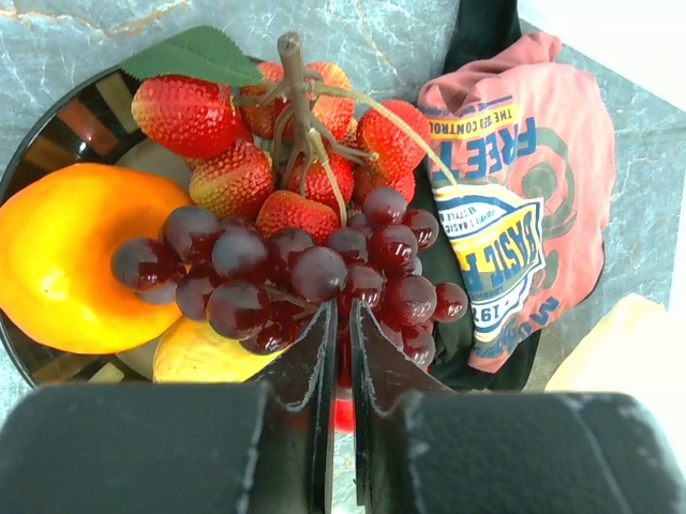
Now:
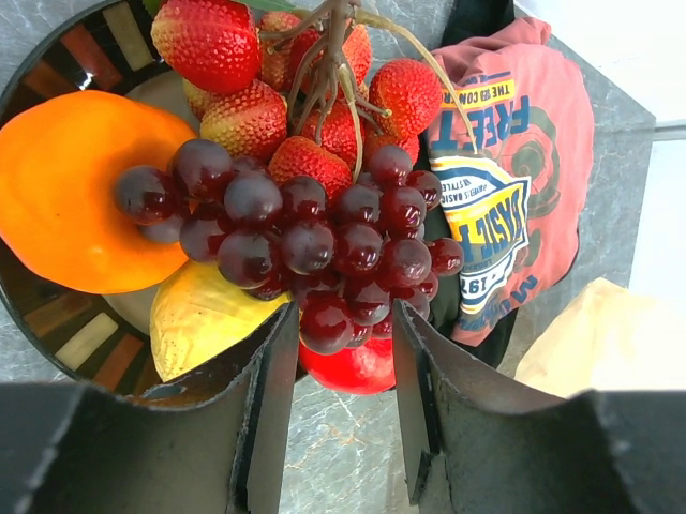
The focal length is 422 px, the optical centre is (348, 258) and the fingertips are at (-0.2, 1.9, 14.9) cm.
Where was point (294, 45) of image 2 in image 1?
[274, 103]
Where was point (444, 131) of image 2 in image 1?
[444, 161]
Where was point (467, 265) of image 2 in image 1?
[477, 293]
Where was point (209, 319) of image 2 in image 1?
[204, 373]
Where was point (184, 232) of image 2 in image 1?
[179, 293]
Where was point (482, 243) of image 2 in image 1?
[492, 271]
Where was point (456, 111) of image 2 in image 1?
[454, 142]
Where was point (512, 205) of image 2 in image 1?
[525, 227]
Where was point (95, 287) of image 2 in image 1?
[91, 349]
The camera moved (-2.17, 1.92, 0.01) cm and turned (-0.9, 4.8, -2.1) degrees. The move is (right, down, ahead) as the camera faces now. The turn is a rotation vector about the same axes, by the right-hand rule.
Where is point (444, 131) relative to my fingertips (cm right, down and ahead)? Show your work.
In image 1: (444, 161)
Lens distortion: small
Corrected for the turn = (444, 161) rotated by (0.9, -4.8, 2.1) degrees = (411, 158)
Disparity in x = 411 − 444 = -33 px
Pixels from centre = 411 − 348 = 63 px
Depth = (focal length × move right − pixels from centre × move ahead) / disparity = (422 × (-2.17) − 63 × 0.01) / (-33) = (-915.74 − 0.63) / (-33) = -916.37 / (-33) = 27.8 cm
Right of the camera = (x − centre x) × depth / focal length = (444 − 348) × 27.8 / 422 = 6.3 cm
Down from the camera = (y − centre y) × depth / focal length = (131 − 258) × 27.8 / 422 = -8.4 cm
Offset = (right, down, depth) − fingertips = (6.3, -8.4, 27.8) − (-0.2, 1.9, 14.9) = (6.5, -10.3, 12.9) cm
Would closing now pinch that exact spot? no
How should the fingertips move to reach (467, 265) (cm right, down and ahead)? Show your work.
In image 1: (477, 293)
Lens distortion: small
Corrected for the turn = (477, 293) rotated by (0.9, -4.8, 2.1) degrees = (438, 290)
Disparity in x = 438 − 467 = -29 px
Pixels from centre = 438 − 348 = 90 px
Depth = (focal length × move right − pixels from centre × move ahead) / disparity = (422 × (-2.17) − 90 × 0.01) / (-29) = (-915.74 − 0.9) / (-29) = -916.64 / (-29) = 31.6 cm
Right of the camera = (x − centre x) × depth / focal length = (467 − 348) × 31.6 / 422 = 8.9 cm
Down from the camera = (y − centre y) × depth / focal length = (265 − 258) × 31.6 / 422 = 0.5 cm
Offset = (right, down, depth) − fingertips = (8.9, 0.5, 31.6) − (-0.2, 1.9, 14.9) = (9.1, -1.4, 16.7) cm
Would closing now pinch that exact spot? no
